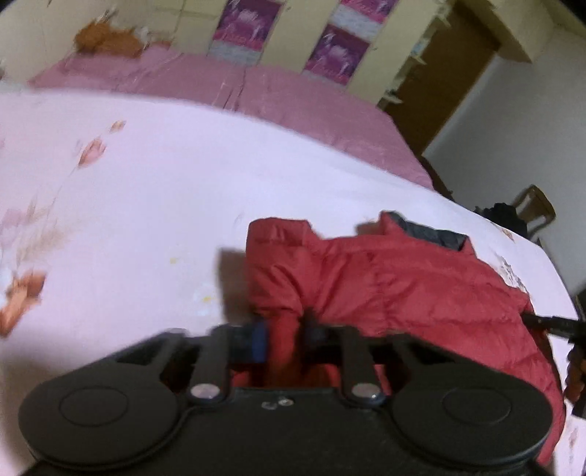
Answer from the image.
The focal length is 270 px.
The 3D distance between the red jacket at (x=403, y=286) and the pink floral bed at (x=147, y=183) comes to 19 cm.
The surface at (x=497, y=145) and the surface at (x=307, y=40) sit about 206 cm from each other.
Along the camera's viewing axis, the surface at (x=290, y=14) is 141 cm out.
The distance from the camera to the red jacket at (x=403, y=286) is 17 cm.
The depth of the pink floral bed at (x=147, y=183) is 17 cm.
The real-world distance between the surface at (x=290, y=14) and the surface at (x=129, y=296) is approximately 211 cm.
